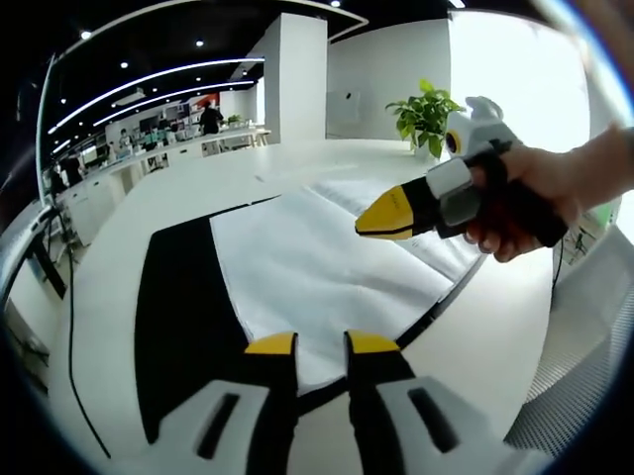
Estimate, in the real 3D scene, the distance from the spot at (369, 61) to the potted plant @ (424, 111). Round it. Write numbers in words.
one hundred nine inches

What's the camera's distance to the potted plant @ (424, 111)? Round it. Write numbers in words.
twenty-six inches

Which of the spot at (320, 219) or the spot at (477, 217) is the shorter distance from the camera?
the spot at (477, 217)

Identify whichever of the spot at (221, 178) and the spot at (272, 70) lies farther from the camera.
the spot at (272, 70)

